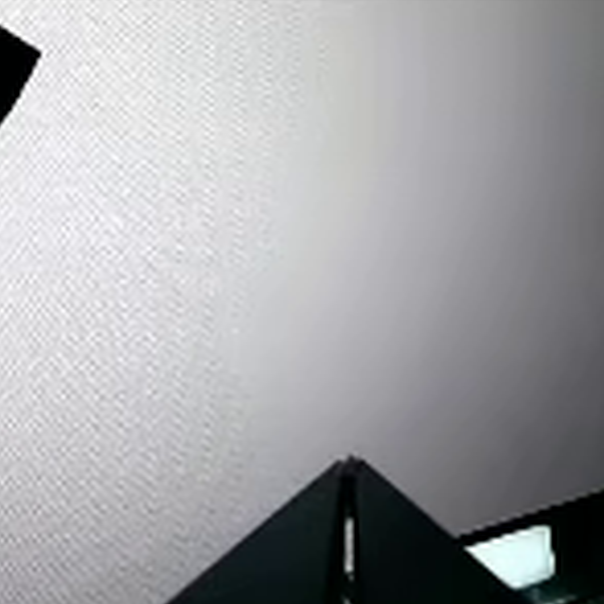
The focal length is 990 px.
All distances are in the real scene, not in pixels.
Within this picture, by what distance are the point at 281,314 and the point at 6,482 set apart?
88mm

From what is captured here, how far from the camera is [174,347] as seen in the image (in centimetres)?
27.2

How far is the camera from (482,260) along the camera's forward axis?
0.959 feet

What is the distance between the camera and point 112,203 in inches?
10.24

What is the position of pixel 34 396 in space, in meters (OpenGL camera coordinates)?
(-0.071, -0.025, -0.264)

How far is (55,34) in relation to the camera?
0.818 feet

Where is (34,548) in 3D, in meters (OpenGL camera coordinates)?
(-0.074, -0.068, -0.271)

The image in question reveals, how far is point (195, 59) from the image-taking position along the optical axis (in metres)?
0.260

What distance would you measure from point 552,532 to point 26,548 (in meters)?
0.164

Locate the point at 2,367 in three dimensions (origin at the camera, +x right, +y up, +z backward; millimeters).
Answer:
(-79, -17, -260)

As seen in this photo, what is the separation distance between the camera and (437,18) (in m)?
0.275

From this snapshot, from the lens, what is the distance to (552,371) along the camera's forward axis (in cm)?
30.6

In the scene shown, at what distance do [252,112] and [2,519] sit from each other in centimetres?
12.9

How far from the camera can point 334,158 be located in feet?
0.900

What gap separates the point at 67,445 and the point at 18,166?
75 millimetres

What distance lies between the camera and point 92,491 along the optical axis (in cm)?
27.2

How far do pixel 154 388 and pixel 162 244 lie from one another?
0.040 meters

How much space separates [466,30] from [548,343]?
0.097m
